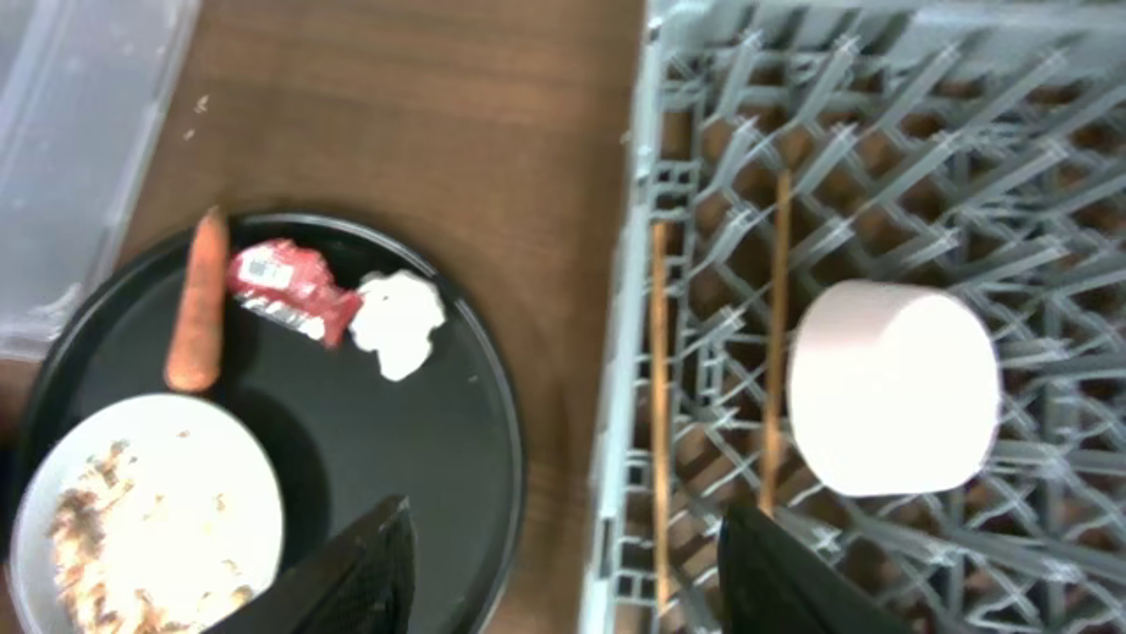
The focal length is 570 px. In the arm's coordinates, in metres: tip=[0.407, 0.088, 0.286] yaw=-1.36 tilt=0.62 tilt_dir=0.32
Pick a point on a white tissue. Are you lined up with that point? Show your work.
White tissue: at (400, 314)
Going straight down, the gripper lands at: (592, 448)
Gap right in the picture ≈ -0.129 m
Gap up in the picture ≈ 0.089 m
Picture right, in the arm's axes = (cos(yaw), sin(yaw)) = (cos(-1.36), sin(-1.36)) = (0.209, -0.978)
Picture up, in the arm's axes = (-sin(yaw), cos(yaw)) = (0.978, 0.209)
Move = gap right × picture right + gap up × picture up = -0.129 × (0.209, -0.978) + 0.089 × (0.978, 0.209) = (0.060, 0.145) m
New position = tip + move = (0.407, 0.088) + (0.060, 0.145) = (0.467, 0.233) m
Length of the move = √(0.060² + 0.145²) = 0.157 m
Lined up (within 0.02 m)? 0.157 ≥ 0.02, so no
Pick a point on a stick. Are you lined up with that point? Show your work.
Stick: at (780, 272)
Going straight down, the gripper lands at: (592, 448)
Gap right in the picture ≈ 0.125 m
Gap up in the picture ≈ 0.115 m
Picture right, in the arm's axes = (cos(yaw), sin(yaw)) = (cos(-1.36), sin(-1.36)) = (0.209, -0.978)
Picture up, in the arm's axes = (-sin(yaw), cos(yaw)) = (0.978, 0.209)
Move = gap right × picture right + gap up × picture up = 0.125 × (0.209, -0.978) + 0.115 × (0.978, 0.209) = (0.139, -0.098) m
New position = tip + move = (0.407, 0.088) + (0.139, -0.098) = (0.546, -0.010) m
Length of the move = √(0.139² + (-0.098)²) = 0.170 m
Lined up (within 0.02 m)? 0.170 ≥ 0.02, so no
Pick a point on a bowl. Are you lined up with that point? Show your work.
Bowl: at (182, 432)
Going straight down, the gripper lands at: (592, 448)
Gap right in the picture ≈ -0.295 m
Gap up in the picture ≈ 0.009 m
Picture right, in the arm's axes = (cos(yaw), sin(yaw)) = (cos(-1.36), sin(-1.36)) = (0.209, -0.978)
Picture up, in the arm's axes = (-sin(yaw), cos(yaw)) = (0.978, 0.209)
Move = gap right × picture right + gap up × picture up = -0.295 × (0.209, -0.978) + 0.009 × (0.978, 0.209) = (-0.053, 0.290) m
New position = tip + move = (0.407, 0.088) + (-0.053, 0.290) = (0.354, 0.378) m
Length of the move = √((-0.053)² + 0.290²) = 0.295 m
Lined up (within 0.02 m)? 0.295 ≥ 0.02, so no
